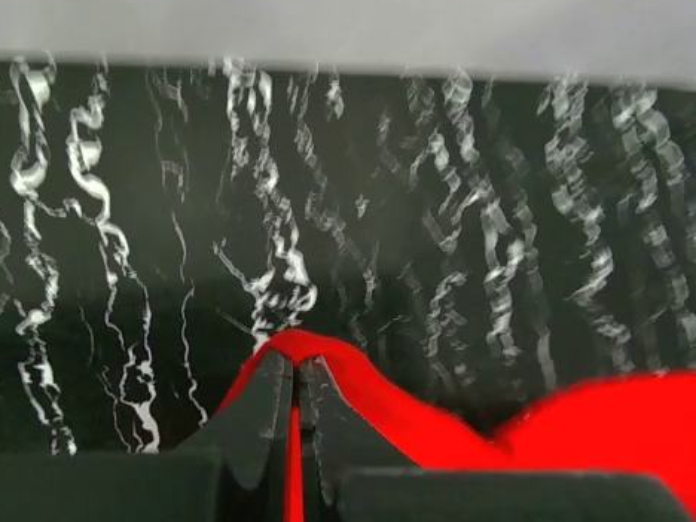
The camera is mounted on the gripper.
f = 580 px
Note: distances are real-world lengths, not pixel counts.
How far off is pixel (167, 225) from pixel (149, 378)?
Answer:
11.5 centimeters
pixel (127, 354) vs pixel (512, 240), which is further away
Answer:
pixel (512, 240)
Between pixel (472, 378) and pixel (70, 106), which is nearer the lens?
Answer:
pixel (70, 106)
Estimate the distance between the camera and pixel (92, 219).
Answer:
41.1 centimeters
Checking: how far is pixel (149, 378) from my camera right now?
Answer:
39.6 centimeters
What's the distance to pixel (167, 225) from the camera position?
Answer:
43.2 centimeters
